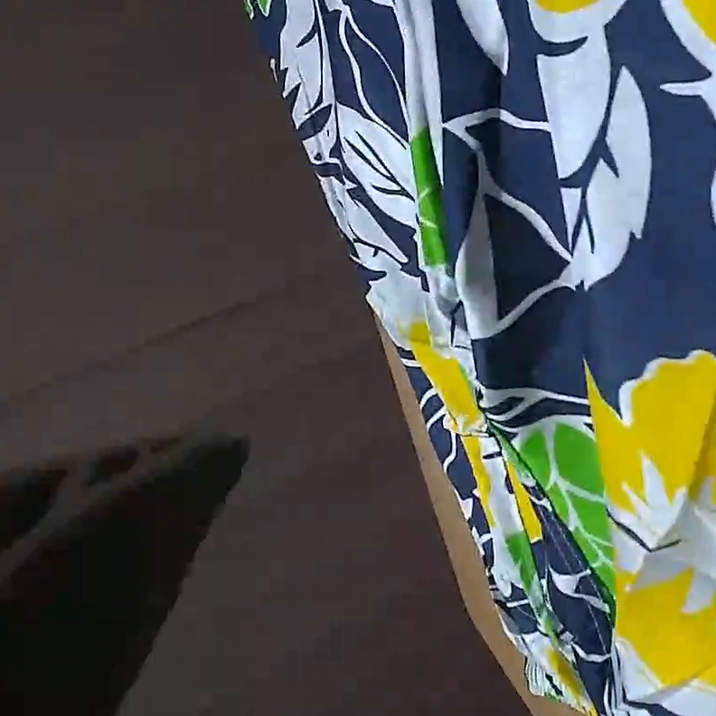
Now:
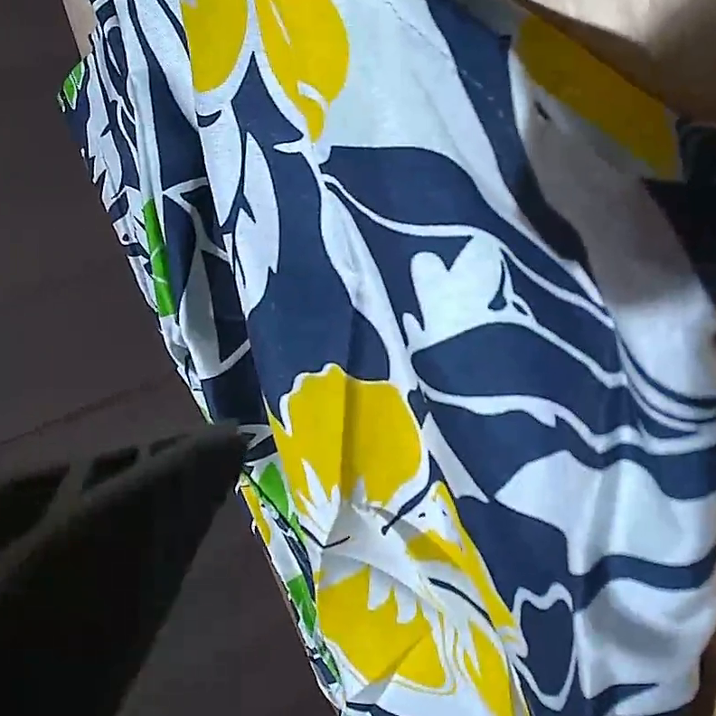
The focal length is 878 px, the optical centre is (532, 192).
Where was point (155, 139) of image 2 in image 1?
[435, 61]
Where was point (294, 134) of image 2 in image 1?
[696, 72]
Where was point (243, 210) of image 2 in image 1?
[603, 161]
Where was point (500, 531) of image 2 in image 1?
out of view
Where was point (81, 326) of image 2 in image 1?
[221, 234]
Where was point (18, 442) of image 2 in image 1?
[155, 347]
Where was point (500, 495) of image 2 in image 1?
out of view
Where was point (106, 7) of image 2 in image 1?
out of view
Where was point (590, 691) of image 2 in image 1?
out of view
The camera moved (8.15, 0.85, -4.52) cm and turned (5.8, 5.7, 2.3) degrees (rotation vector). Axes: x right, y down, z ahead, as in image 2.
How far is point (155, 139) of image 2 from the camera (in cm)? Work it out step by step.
Match in image 1: (435, 61)
Lens distortion: too large to triangulate
Depth ≈ 32.3 cm
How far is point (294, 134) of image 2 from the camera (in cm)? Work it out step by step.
Match in image 1: (696, 72)
Lens distortion: small
Corrected for the turn = (696, 72) rotated by (-5.8, -5.7, -2.3) degrees = (603, 158)
Disparity in x = 603 - 294 = 309 px
Pixels from centre = 603 - 532 = 71 px
Depth = (focal length × move right - pixels from centre × move ahead) / disparity = (878 × 8.15 - 71 × (-4.52)) / 309 = (7155.7 - (-320.92)) / 309 = 7476.62 / 309 = 24.2 cm
